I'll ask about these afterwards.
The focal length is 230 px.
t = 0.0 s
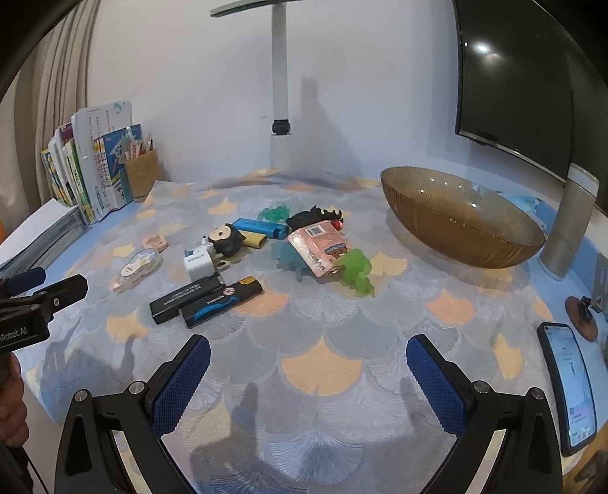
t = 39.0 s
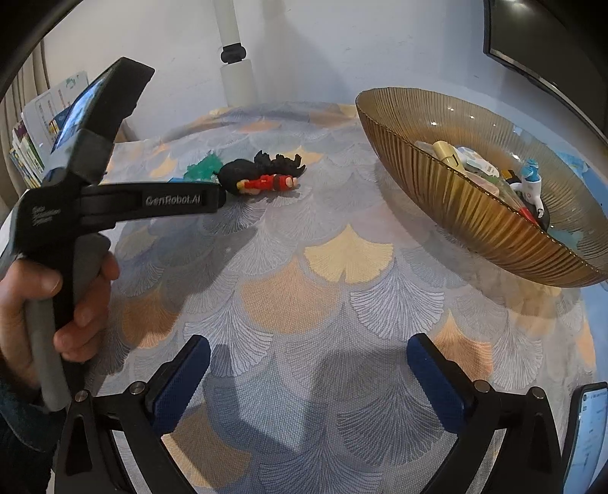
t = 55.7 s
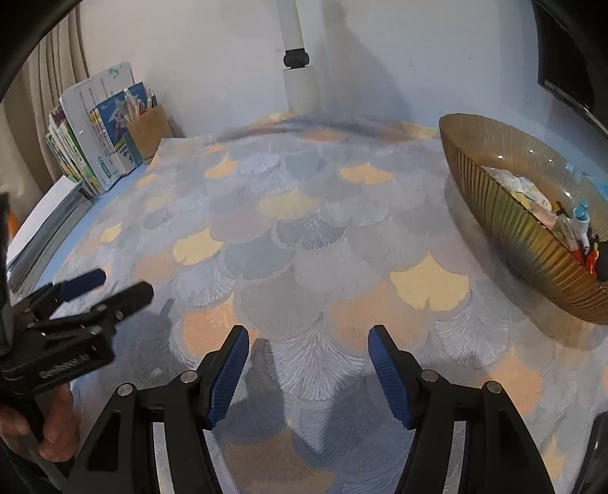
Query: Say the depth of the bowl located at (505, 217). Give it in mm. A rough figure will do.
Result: 89 millimetres
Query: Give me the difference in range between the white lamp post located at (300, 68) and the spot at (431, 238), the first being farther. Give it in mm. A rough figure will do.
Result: 67 millimetres
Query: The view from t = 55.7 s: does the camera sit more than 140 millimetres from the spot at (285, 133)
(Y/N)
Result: Y
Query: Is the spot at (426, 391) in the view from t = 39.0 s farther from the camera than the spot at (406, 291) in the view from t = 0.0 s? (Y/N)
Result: N
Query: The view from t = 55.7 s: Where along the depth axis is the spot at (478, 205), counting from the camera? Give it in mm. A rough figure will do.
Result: 114 millimetres
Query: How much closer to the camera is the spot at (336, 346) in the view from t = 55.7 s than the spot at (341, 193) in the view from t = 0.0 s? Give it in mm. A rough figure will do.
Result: 293 millimetres
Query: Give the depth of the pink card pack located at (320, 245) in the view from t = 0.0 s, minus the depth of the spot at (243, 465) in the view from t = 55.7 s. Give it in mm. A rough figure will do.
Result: 150 millimetres
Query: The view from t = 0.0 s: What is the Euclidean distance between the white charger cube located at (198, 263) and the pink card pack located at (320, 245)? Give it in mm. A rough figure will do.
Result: 125 millimetres
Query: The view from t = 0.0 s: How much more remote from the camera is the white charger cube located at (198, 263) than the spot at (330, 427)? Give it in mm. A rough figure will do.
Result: 97 millimetres
